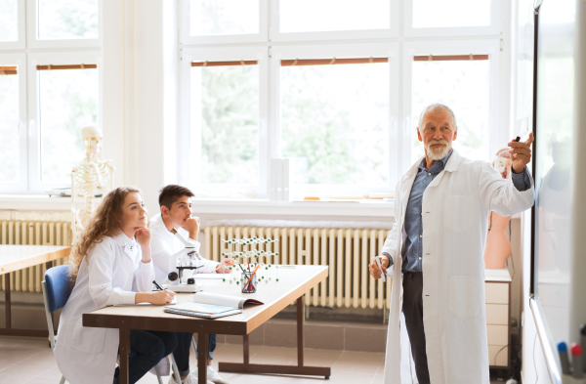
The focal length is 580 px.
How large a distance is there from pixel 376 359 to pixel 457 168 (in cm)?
209

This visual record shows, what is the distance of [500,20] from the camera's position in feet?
14.0

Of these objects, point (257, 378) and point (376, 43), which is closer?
point (257, 378)

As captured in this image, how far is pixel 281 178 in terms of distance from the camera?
14.4ft

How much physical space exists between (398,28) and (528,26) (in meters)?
1.79

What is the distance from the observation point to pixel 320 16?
4582 millimetres

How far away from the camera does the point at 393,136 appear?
4438 millimetres

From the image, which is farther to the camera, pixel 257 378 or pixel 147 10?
pixel 147 10

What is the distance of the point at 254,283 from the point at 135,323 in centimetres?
66

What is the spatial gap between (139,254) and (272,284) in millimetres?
695

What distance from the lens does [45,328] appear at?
476 cm

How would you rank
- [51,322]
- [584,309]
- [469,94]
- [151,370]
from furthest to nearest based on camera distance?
[469,94]
[151,370]
[51,322]
[584,309]

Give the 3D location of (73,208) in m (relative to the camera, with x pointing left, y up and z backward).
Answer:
(1.67, -0.13, -4.38)

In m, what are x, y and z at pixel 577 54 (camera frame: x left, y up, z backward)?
(-0.54, 0.26, -1.09)

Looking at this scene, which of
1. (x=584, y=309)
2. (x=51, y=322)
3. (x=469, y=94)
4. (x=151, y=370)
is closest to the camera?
(x=584, y=309)

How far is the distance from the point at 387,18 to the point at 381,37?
0.17m

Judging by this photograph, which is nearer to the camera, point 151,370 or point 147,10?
point 151,370

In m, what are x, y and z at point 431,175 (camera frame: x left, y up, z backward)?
(-0.62, 0.07, -2.58)

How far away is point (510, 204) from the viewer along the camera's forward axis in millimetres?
2076

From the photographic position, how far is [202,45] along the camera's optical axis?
15.5 ft

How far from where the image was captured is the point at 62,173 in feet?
16.6

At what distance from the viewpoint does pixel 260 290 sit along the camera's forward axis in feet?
9.29

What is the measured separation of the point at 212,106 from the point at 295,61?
80 centimetres
